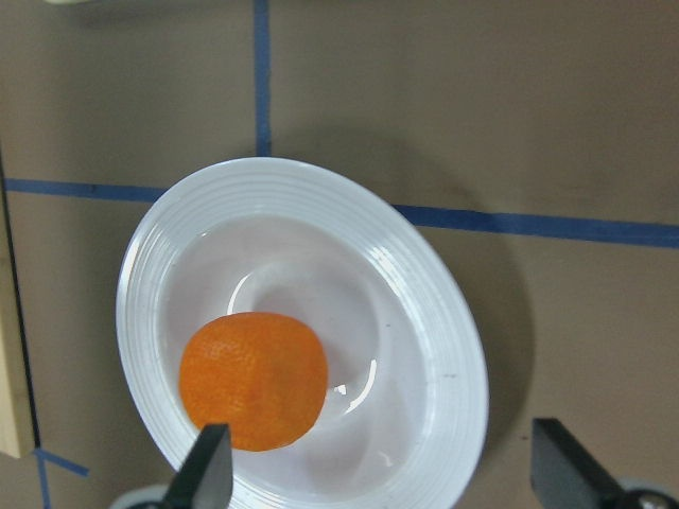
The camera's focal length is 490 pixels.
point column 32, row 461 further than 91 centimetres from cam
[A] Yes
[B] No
B
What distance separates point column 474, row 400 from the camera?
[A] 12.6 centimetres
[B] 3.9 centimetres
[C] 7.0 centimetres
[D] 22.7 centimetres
D
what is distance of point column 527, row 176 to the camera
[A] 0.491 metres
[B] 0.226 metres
B
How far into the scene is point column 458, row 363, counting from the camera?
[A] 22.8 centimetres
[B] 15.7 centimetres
A
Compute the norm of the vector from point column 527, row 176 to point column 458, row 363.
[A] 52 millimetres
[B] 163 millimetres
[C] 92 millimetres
C
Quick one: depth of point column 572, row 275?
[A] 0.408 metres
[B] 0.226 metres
B
